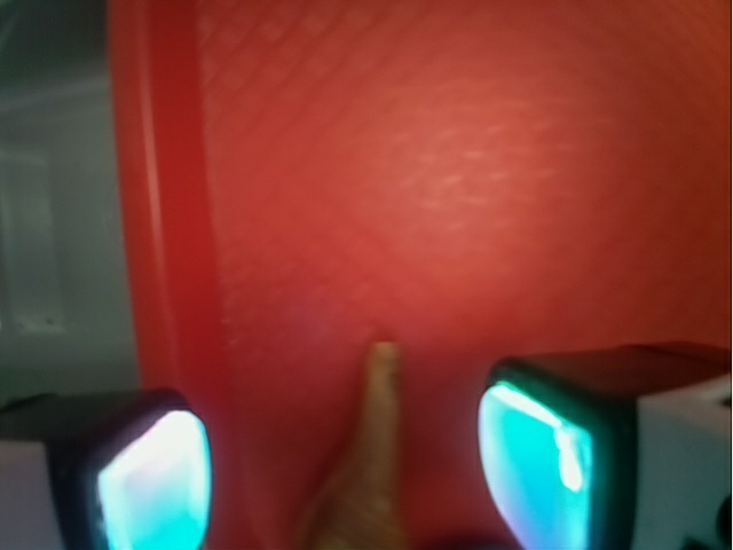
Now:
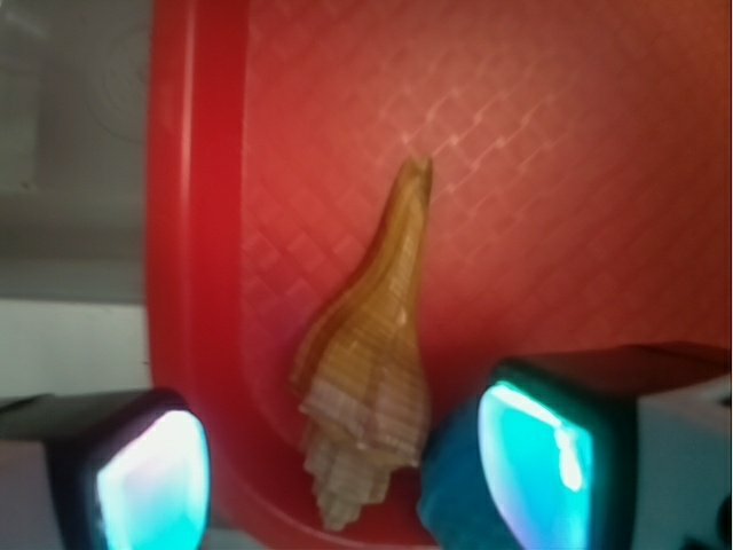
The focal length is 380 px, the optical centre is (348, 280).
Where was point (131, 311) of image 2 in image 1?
hidden
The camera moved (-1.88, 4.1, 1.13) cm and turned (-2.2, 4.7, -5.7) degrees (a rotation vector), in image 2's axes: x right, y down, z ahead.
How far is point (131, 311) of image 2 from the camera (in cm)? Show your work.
Same point in image 1: hidden, so can't triangulate
Estimated depth: about 11.7 cm
